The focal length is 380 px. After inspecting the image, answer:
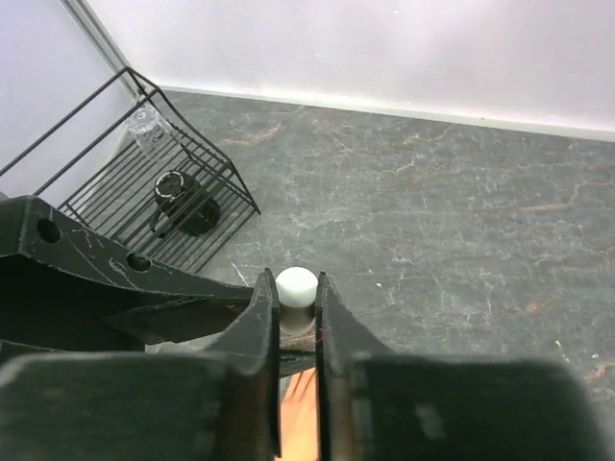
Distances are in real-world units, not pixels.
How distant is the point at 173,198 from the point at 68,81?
1.340ft

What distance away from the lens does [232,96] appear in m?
0.838

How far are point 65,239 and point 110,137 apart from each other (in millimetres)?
835

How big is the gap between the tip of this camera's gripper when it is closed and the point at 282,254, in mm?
512

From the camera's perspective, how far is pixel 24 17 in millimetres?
656

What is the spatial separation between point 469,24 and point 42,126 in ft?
2.586

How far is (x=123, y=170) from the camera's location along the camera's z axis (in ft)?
2.605

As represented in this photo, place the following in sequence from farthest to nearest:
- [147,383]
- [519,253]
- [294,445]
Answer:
[519,253]
[294,445]
[147,383]

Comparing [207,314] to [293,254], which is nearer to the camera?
[207,314]

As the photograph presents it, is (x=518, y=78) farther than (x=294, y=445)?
Yes

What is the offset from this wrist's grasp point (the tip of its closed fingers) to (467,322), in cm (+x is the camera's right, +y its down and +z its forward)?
(24.8, 11.8, 42.1)

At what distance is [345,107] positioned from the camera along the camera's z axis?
77.8cm

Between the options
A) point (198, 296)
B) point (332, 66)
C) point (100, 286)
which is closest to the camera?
point (100, 286)

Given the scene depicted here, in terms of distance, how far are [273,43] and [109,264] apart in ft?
2.278

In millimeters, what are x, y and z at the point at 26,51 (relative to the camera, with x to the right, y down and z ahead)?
(-503, -324, 670)

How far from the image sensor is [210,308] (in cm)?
15.9

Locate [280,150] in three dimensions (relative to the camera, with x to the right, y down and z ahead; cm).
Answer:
(-5.1, -16.3, 75.5)

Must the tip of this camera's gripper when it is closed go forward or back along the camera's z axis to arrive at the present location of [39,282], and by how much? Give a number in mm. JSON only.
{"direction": "back", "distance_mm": 36}

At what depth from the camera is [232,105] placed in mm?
827

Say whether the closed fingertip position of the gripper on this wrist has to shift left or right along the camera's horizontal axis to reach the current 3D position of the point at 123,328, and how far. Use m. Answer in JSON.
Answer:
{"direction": "left", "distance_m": 0.075}

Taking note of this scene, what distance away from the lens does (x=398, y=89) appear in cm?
72.7

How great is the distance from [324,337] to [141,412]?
0.061 m

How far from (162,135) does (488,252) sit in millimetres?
556

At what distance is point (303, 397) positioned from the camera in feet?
1.741

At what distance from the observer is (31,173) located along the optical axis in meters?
0.717

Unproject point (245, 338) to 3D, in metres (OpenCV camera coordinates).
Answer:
(-0.014, 0.025, 0.086)
